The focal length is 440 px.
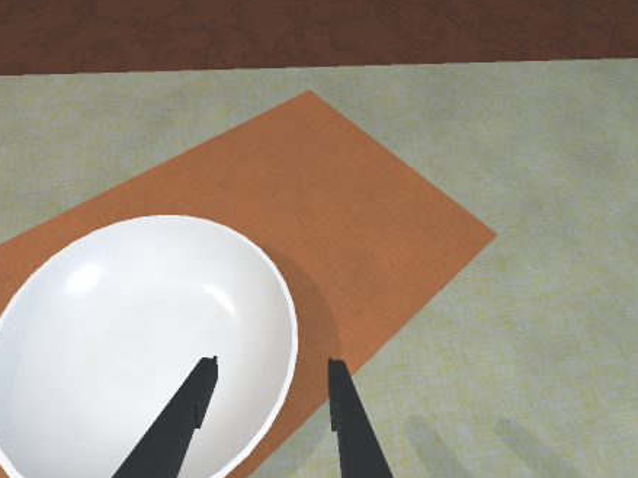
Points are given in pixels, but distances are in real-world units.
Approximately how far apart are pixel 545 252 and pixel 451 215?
7.1 centimetres

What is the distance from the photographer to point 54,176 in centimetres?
31.3

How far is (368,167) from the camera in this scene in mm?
352

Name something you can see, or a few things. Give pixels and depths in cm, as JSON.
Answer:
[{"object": "bowl", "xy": [132, 353], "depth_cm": 24.8}]

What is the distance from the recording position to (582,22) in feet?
5.80

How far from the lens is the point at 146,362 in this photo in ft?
0.81

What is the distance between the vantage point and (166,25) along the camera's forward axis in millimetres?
1452

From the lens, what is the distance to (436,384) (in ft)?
0.87

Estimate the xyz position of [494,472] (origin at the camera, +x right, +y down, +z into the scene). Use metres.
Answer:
(0.091, 0.120, 0.243)

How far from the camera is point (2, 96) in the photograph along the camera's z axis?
352 mm

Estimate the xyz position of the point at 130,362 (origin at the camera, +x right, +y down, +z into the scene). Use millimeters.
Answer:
(-104, 67, 245)

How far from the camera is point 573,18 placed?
178.3 cm
